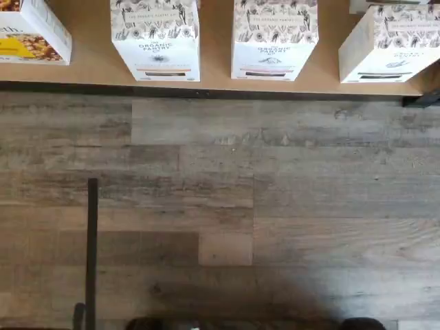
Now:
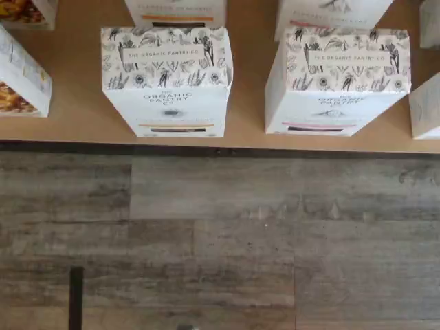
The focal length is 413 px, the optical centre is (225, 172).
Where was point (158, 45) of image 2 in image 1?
[148, 10]
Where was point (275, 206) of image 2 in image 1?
[240, 136]
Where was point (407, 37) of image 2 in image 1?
[315, 5]
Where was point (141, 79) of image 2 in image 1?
[137, 33]
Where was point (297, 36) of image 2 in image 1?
[242, 4]
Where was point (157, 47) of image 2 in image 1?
[148, 11]
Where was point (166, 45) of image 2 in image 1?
[153, 10]
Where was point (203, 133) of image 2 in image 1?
[184, 77]
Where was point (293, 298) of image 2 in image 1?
[252, 202]
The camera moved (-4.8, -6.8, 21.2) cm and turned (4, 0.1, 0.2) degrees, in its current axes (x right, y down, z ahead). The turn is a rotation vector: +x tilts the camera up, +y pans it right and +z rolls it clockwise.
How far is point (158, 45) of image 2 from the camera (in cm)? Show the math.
In image 1: (148, 10)
Lens distortion: small
Without the rotation = (148, 10) rotated by (-4, -0.1, -0.2) degrees = (149, 43)
Parallax in x = 149 - 158 = -9 px, too small to triangulate
Estimated depth ≈ 39.5 cm
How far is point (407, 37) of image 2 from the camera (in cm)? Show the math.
In image 1: (315, 5)
Lens distortion: small
Without the rotation = (315, 5) rotated by (-4, -0.1, -0.2) degrees = (311, 37)
Parallax in x = 311 - 407 = -96 px
Pixels from centre = 311 - 225 = 86 px
Depth = (focal length × move right - pixels from centre × move ahead) / parallax = (413 × (-4.8) - 86 × 21.2) / (-96) = (-1982.4 - 1823.2) / (-96) = -3805.6 / (-96) = 39.6 cm
